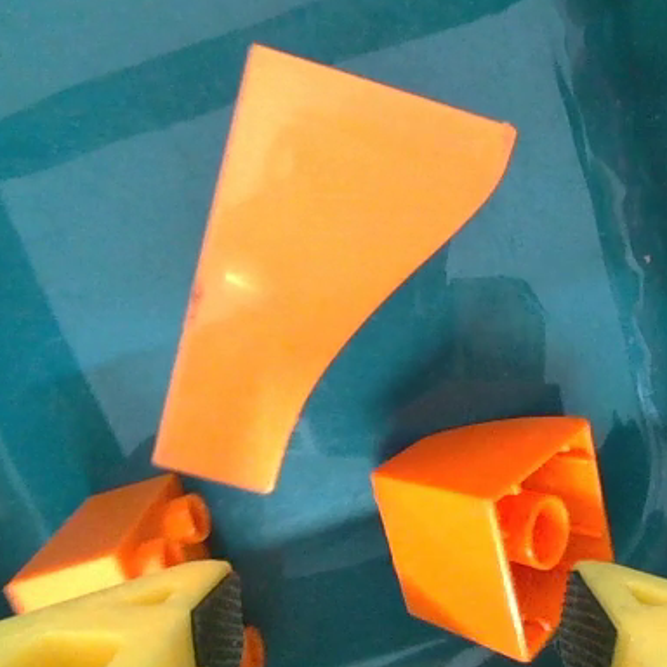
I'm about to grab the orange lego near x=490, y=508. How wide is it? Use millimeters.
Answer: 40 mm
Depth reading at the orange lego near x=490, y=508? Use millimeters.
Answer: 107 mm
